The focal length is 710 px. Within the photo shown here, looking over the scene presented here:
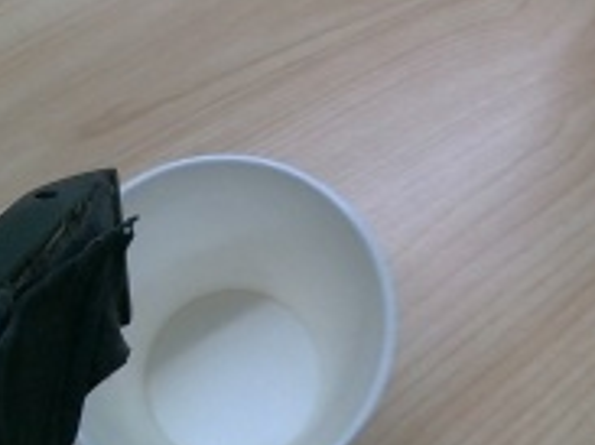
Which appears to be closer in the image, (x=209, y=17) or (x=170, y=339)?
(x=170, y=339)

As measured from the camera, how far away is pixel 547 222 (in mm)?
243

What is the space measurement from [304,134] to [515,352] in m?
0.103

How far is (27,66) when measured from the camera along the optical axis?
258 mm

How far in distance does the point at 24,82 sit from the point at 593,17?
22.2cm

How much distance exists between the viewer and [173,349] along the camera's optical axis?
0.724 ft

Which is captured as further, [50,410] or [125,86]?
[125,86]

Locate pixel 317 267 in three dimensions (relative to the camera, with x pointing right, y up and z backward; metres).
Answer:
(0.005, -0.012, -0.192)

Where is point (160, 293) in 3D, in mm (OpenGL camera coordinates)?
(-40, -21, -214)

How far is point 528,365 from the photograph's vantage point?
22.4cm

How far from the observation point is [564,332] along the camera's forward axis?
0.229 meters

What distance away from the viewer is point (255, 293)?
0.749 feet

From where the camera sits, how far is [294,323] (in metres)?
0.224

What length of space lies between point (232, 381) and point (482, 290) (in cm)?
8.7

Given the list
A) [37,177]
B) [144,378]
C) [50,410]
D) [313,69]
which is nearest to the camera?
[50,410]

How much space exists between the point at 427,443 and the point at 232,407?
2.36 inches

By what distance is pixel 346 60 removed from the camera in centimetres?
26.5

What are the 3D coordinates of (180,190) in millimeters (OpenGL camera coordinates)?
(-27, 8, -166)

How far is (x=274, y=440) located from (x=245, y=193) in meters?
0.082

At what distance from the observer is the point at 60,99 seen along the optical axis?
254 millimetres

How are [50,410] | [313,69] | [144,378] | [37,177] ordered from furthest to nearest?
[313,69], [37,177], [144,378], [50,410]

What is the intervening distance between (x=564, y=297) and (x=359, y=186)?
79mm
